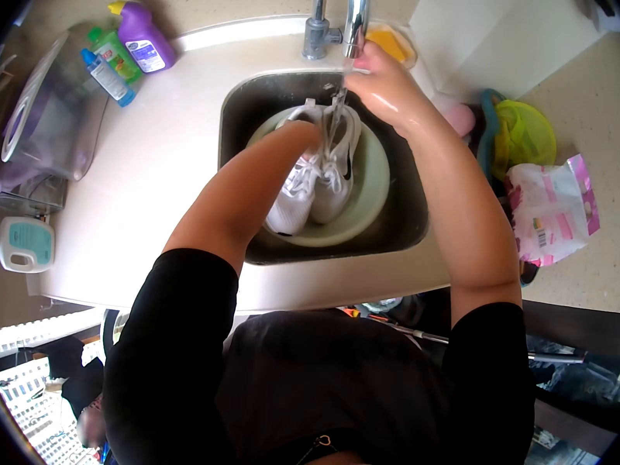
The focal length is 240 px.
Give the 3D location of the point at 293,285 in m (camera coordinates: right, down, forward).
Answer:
(-0.026, 0.084, 0.375)

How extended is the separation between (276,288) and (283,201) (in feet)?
0.576

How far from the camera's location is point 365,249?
1.800ft

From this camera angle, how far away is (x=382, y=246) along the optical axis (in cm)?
55.4

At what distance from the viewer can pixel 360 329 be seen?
248 millimetres

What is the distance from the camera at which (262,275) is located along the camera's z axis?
0.374 m

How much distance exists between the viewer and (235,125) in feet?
1.563

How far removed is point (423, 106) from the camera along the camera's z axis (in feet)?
0.549

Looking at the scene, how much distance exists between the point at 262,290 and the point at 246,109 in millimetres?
396

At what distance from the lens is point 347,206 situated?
0.562m

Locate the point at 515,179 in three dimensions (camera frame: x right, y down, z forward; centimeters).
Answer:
(36.1, -9.0, 29.5)

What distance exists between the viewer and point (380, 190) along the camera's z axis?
50.8 cm

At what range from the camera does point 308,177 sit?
47.0 cm

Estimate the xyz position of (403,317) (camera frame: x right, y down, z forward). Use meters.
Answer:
(0.430, 0.399, 1.004)
